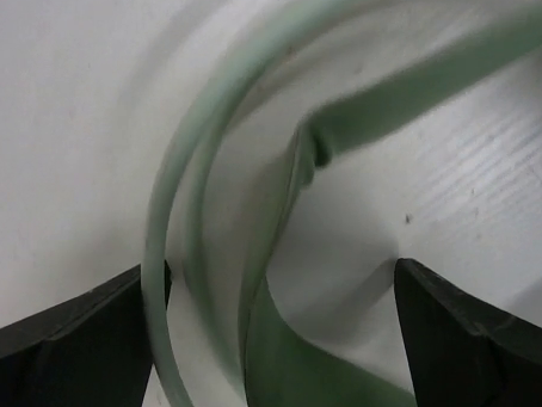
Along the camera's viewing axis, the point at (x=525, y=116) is 13.7 centimeters out.
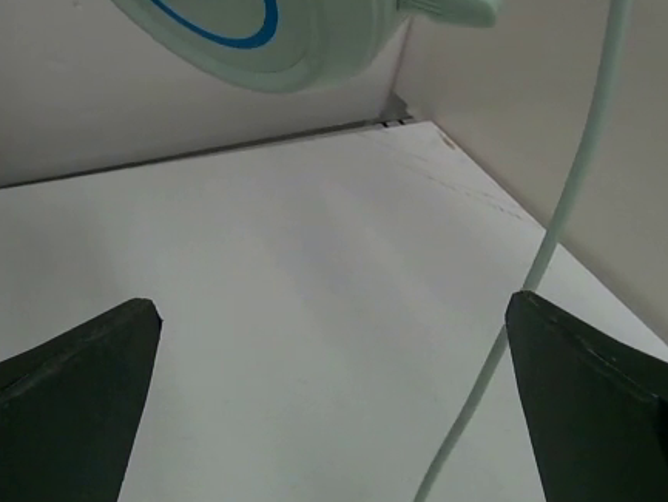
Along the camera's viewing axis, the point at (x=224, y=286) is 59.2 centimeters out.
